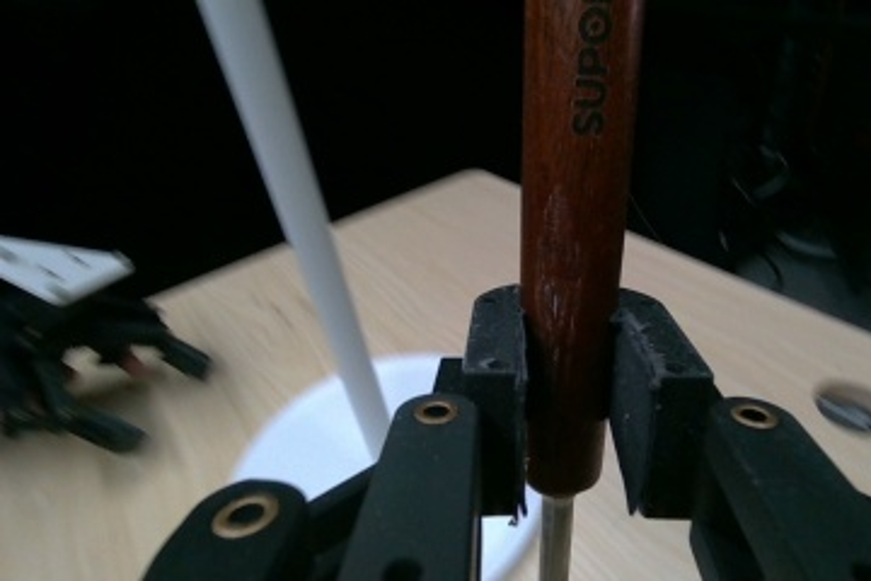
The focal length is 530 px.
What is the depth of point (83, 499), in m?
0.35
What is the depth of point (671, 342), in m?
0.08
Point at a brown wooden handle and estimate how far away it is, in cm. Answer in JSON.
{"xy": [581, 47], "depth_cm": 7.4}
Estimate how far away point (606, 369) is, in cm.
9.2
